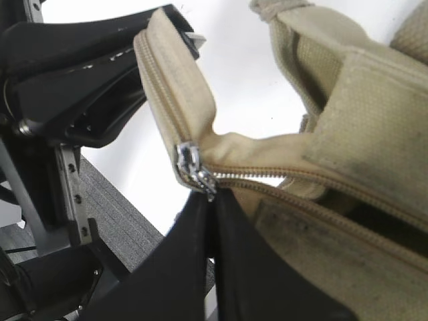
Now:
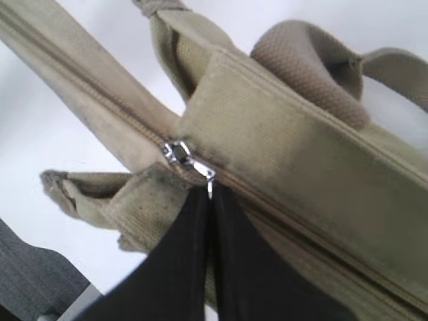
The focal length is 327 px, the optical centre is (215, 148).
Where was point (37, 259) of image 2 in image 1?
hidden
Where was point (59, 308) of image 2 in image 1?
hidden
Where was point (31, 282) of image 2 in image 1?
hidden
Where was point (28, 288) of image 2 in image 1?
hidden
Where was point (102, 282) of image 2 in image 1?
hidden
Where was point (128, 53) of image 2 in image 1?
[242, 53]
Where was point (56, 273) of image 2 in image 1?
hidden
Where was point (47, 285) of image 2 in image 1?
hidden
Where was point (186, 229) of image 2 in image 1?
on the gripper
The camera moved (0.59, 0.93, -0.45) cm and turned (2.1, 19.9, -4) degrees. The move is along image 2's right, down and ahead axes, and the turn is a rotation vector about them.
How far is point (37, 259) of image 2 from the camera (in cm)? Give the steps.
Match in image 1: hidden, so can't triangulate
Depth by eye ≈ 122.5 cm
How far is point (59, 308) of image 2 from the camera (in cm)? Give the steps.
Match in image 1: hidden, so can't triangulate
Depth by eye ≈ 121.9 cm
